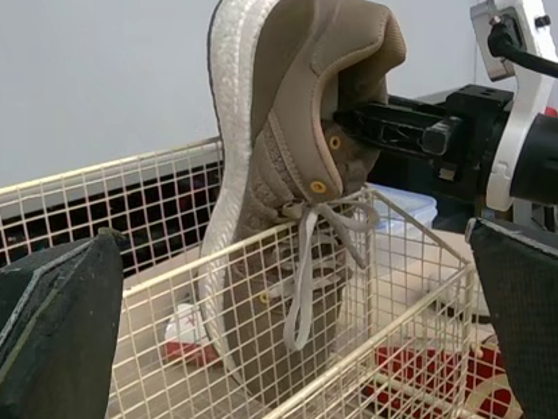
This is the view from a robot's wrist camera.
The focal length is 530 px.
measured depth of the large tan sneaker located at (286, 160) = 25.5 centimetres
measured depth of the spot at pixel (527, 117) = 25.1 centimetres
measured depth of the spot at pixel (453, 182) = 27.2 centimetres
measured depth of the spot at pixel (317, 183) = 25.5 centimetres
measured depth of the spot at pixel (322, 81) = 24.8 centimetres
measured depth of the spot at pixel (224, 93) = 26.6 centimetres
